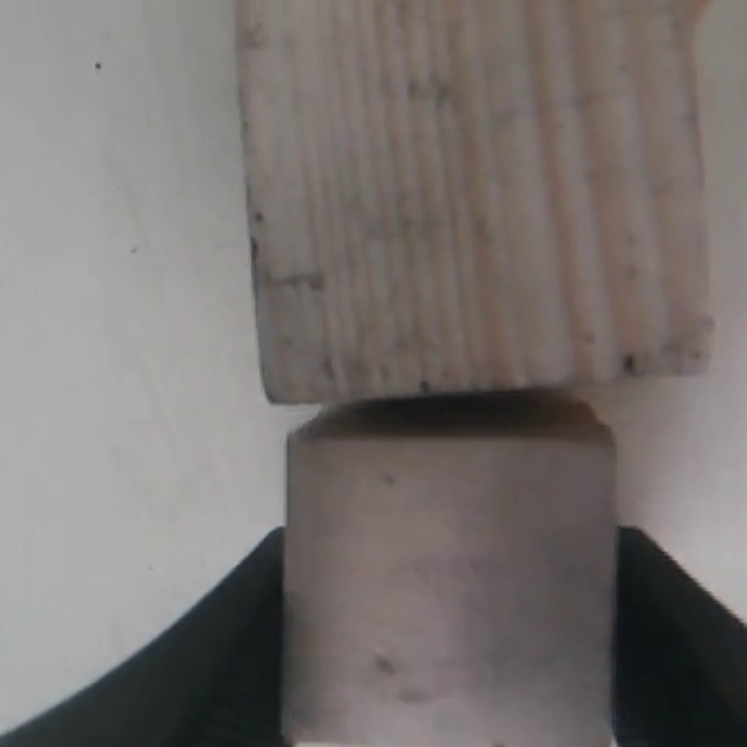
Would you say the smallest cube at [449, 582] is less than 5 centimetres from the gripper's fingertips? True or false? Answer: true
